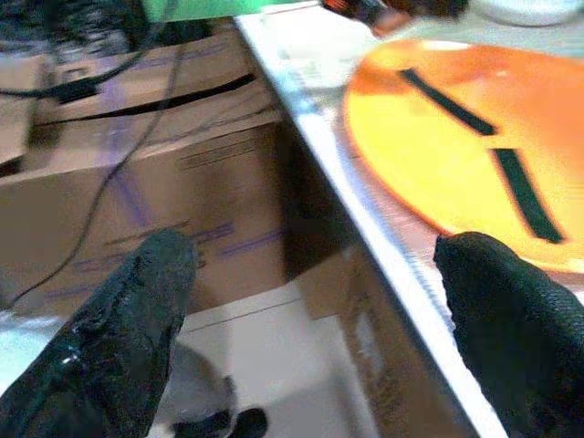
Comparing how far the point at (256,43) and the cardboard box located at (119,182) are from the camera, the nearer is the point at (256,43).
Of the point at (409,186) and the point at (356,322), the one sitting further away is the point at (356,322).
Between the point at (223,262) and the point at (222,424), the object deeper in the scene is the point at (223,262).
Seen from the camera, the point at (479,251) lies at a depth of 82mm.
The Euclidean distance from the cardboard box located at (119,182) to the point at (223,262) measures 289mm.
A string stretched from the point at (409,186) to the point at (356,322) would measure 524mm.
